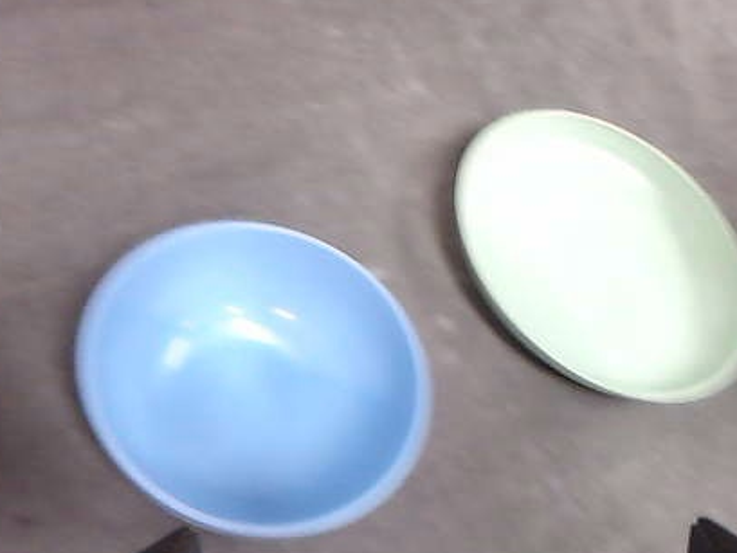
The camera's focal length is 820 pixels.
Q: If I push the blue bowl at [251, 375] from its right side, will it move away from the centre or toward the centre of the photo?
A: Away from the centre.
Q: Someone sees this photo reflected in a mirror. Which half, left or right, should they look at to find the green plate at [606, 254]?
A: Left.
